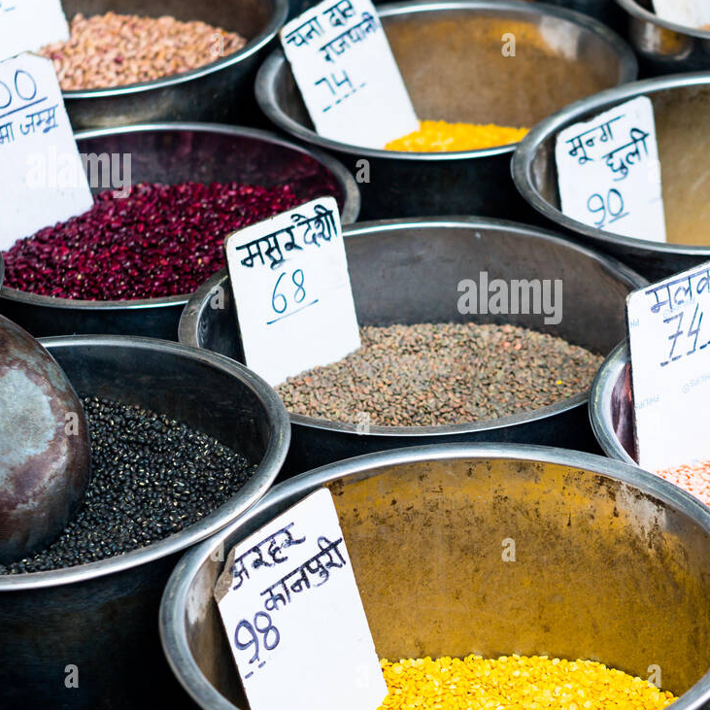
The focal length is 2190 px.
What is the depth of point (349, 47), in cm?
200.6
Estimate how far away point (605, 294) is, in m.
1.680
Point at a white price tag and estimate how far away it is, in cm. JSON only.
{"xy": [299, 620], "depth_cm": 134.0}
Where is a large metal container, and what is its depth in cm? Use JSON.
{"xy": [483, 600], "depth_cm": 145.5}
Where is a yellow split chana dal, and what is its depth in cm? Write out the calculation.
Location: (515, 691)
Edge pixels: (388, 688), (674, 697)
Apparent size = sqrt((674 - 388)**2 + (697 - 688)**2) = 286 px
True size ~ 18.5 cm
Distance = focal length * true size / apparent size = 2190 * 18.5 / 286 = 141.7 cm
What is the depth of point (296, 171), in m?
1.866
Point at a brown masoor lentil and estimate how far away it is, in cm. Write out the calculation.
Location: (442, 375)
Edge pixels: (278, 389), (601, 359)
Apparent size = sqrt((601 - 278)**2 + (389 - 359)**2) = 324 px
True size ~ 25.0 cm
Distance = focal length * true size / apparent size = 2190 * 25.0 / 324 = 169.0 cm
